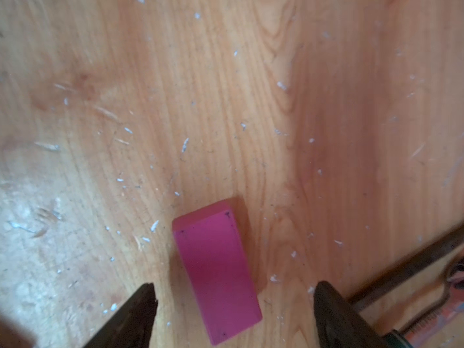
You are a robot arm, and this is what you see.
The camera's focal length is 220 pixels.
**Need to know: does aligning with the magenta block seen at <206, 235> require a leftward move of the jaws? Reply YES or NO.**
YES

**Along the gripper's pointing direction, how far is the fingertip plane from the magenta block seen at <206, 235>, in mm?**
15 mm

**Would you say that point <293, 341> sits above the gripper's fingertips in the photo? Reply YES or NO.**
NO

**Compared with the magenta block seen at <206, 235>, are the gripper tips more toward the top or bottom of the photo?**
bottom

